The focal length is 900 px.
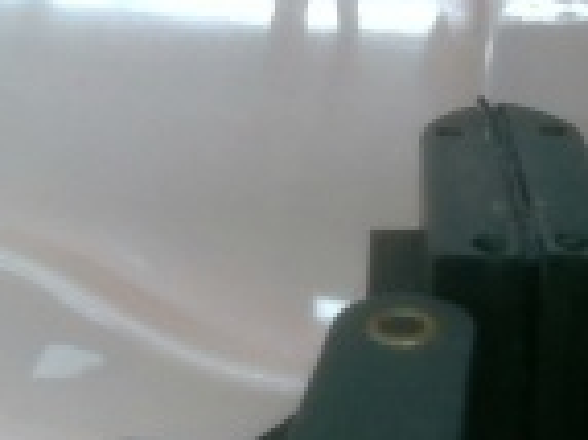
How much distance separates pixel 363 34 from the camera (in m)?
0.165

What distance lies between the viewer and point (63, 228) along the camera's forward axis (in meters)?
0.193

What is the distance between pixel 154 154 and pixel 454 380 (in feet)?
0.411

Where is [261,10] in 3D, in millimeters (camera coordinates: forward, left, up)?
(170, 6, 40)

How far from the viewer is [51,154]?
0.189 meters

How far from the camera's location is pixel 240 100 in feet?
0.568

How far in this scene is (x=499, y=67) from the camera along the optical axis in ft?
0.453

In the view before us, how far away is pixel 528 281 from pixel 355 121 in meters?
0.090

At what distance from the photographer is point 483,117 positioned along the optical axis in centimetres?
12.2

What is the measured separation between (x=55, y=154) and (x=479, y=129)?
0.103 metres

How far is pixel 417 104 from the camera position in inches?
6.36

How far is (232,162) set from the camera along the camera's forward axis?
177 millimetres

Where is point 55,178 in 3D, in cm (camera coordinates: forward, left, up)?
(19.1, 4.8, 0.9)

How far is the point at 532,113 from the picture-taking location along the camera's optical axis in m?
0.116

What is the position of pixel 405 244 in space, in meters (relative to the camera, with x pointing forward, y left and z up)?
(0.089, -0.011, -0.002)

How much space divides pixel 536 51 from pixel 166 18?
0.076m
